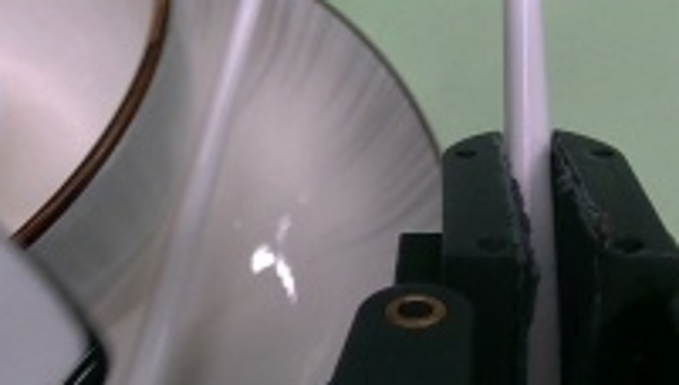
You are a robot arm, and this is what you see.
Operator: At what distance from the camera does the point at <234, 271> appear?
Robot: Approximately 16.9 centimetres.
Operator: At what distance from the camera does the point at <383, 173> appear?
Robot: Approximately 16.1 centimetres.
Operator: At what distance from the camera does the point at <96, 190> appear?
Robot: Approximately 10.6 centimetres.
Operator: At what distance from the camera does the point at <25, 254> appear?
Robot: Approximately 8.6 centimetres.
